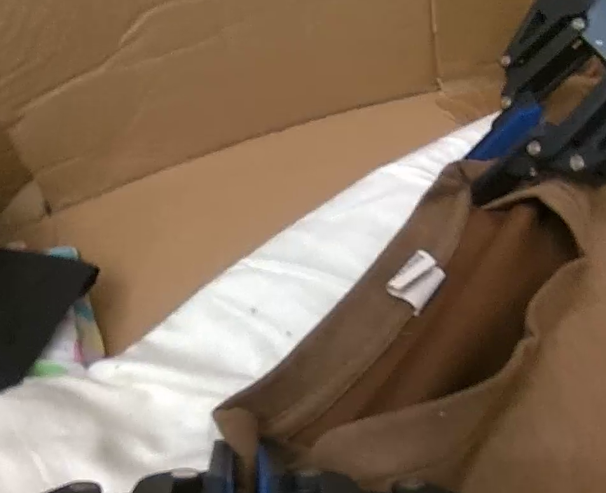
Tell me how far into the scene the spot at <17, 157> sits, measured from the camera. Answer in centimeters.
About 26.0 centimetres
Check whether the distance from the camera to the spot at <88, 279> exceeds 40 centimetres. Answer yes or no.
No
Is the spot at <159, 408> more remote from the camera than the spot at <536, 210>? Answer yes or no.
No
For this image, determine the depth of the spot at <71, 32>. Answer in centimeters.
About 22.1 centimetres
